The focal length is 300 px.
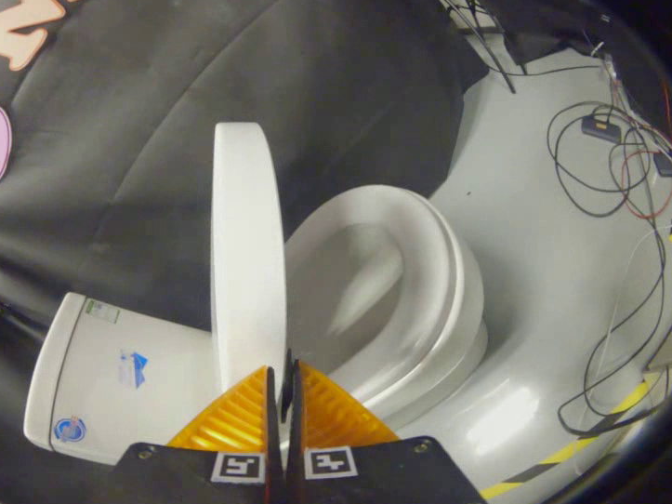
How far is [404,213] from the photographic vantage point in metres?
0.351

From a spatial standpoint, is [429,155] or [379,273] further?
[429,155]

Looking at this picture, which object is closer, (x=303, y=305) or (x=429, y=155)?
(x=303, y=305)

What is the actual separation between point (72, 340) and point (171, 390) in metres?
0.181

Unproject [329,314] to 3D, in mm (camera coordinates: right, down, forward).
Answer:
(-8, 117, 486)

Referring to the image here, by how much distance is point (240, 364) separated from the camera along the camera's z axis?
0.416ft

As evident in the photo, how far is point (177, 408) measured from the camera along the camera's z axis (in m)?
0.352

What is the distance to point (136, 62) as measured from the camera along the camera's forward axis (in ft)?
1.295

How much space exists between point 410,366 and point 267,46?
2.204ft

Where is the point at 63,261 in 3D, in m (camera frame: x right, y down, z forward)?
(-0.692, 0.028, 0.553)

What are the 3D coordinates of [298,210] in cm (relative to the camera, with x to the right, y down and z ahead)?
(-8.9, -11.6, 73.6)

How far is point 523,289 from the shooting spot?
60.3 centimetres

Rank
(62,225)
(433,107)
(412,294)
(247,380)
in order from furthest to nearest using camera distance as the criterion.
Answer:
(433,107) > (62,225) > (412,294) > (247,380)

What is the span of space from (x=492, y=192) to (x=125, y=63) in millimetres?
962

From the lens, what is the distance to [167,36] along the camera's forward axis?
386 mm

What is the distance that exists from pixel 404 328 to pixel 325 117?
546mm

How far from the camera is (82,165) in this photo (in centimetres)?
46.5

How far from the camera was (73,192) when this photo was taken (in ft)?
1.596

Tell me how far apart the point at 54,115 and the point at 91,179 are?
0.207 meters

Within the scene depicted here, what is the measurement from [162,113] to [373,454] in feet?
2.207

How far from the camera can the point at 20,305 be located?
1.431 feet

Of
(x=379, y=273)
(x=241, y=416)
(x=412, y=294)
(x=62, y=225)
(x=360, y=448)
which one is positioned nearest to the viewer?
(x=360, y=448)

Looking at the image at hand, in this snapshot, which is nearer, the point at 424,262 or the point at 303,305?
the point at 424,262
